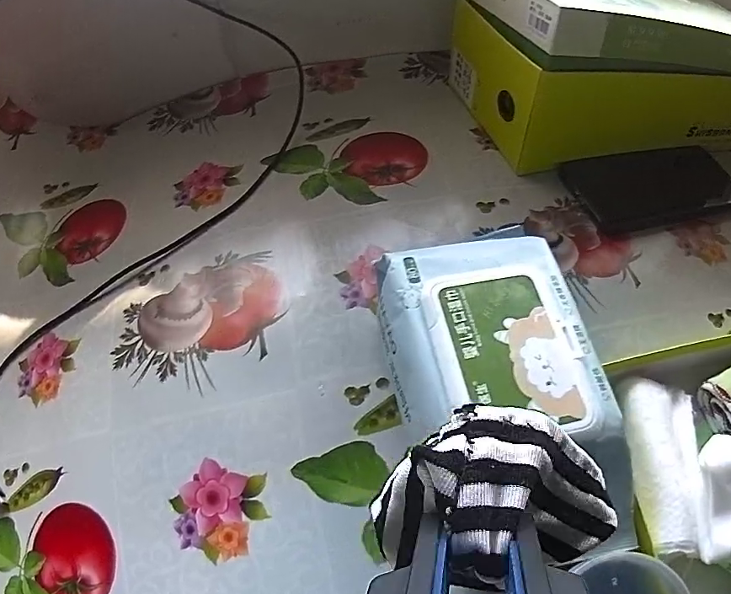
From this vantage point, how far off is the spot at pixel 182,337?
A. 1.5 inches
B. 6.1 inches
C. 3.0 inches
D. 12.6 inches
D. 12.6 inches
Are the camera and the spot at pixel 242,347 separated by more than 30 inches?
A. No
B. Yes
A. No
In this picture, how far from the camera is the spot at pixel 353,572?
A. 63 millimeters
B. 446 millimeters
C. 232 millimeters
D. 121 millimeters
C. 232 millimeters
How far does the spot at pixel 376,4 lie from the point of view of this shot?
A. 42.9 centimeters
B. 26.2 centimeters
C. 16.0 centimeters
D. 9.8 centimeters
A. 42.9 centimeters
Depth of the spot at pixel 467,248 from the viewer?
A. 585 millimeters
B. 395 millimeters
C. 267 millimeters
C. 267 millimeters
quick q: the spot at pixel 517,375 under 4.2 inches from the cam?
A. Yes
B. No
B. No
